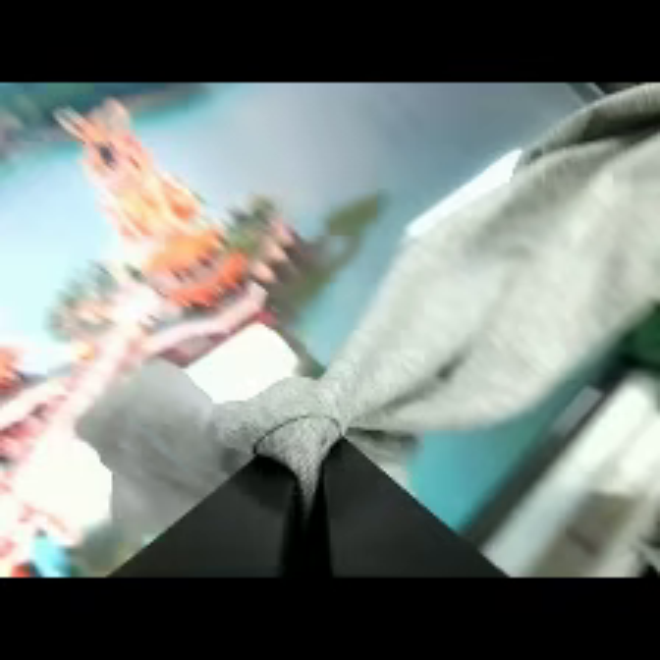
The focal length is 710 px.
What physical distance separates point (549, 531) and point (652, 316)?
33.2 centimetres

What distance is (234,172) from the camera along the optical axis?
0.797 metres

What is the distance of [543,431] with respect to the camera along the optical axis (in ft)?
2.656

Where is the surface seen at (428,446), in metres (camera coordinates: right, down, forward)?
(0.128, 0.112, 0.750)

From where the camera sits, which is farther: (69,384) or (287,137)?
(287,137)

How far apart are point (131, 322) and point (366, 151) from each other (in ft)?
1.268

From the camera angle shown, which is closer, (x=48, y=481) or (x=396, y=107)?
(x=48, y=481)

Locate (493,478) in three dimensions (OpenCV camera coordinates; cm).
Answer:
(20.0, 14.8, 76.0)

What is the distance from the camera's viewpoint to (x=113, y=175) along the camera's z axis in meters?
0.739

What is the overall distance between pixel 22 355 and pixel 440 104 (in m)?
0.644

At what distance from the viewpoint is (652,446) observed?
834 mm

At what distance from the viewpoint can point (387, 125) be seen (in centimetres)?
91.7

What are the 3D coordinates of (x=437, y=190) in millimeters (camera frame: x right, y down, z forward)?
(165, -192, 899)

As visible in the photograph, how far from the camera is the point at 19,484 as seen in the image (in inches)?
23.40

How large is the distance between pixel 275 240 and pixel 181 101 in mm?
201

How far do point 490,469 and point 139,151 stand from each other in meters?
0.512

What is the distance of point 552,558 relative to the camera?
2.362 ft

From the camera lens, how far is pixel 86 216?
709mm

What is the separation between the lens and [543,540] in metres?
0.724

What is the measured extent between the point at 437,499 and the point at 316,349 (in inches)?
7.81
